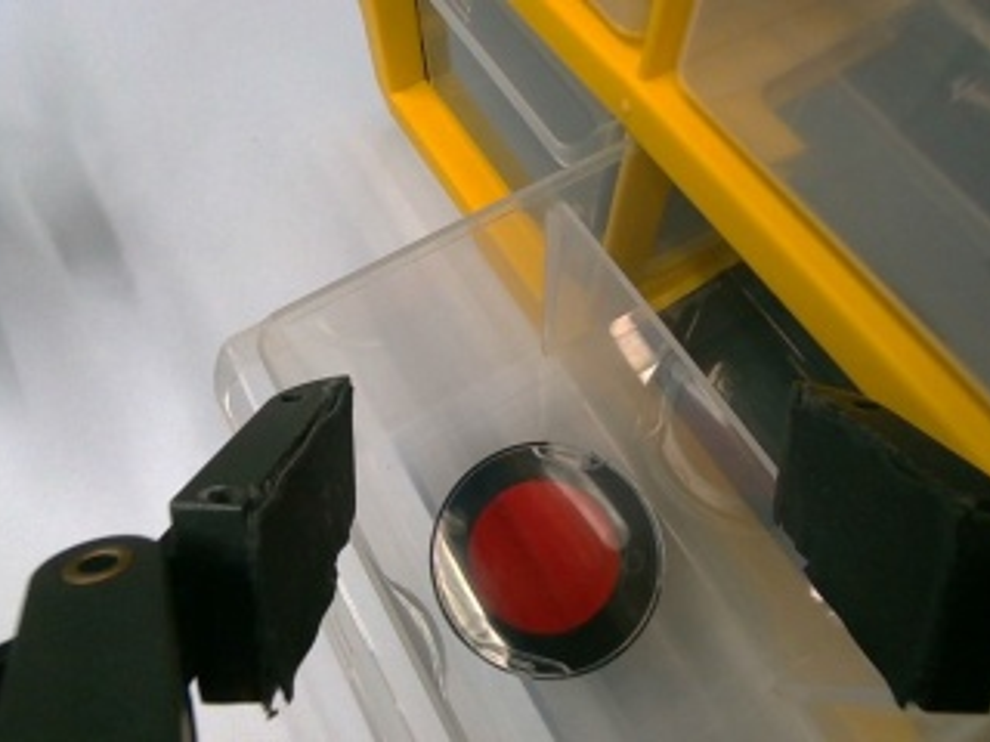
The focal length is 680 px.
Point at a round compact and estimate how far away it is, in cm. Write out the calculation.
Location: (549, 558)
Endpoints: (546, 443), (546, 675)
Apparent span = 675 - 443 = 232 px
Physical span: about 6.0 cm
Depth = focal length * physical span / apparent span = 680 * 6.0 / 232 = 17.6 cm
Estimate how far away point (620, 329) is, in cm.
15.4
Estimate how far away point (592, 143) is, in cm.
15.0
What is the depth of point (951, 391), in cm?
10.4
